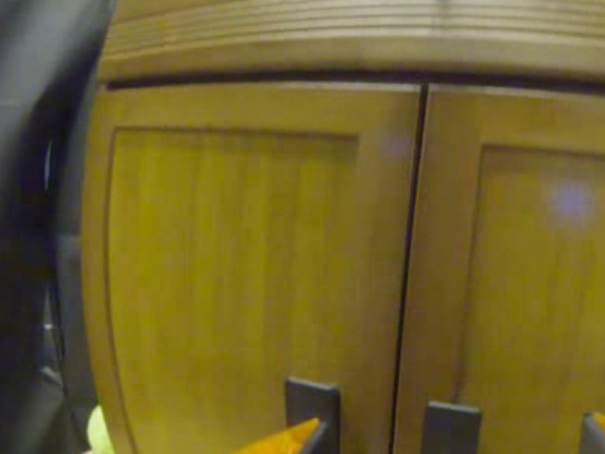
Input: How much deeper does the point at (157, 439) sit in the image than the point at (191, 29)? Tell me briefly.
Output: 4.8 centimetres.
Input: Depth-wise, how much farther is the point at (118, 144) than the point at (571, 412)? Answer in a sentence.
Output: I'd say 11.9 centimetres.
Input: the point at (156, 112) or the point at (460, 274) nearer to camera
Tell me briefly.
Output: Should be the point at (460, 274).
Input: Please report the distance between the lens and the point at (387, 90). Tell me briefly.
Output: 22.9 centimetres.
Input: What is the Euclidean distance between the point at (157, 439) and the point at (118, 144)? Answer in a sentence.
Output: The distance is about 24.9 centimetres.
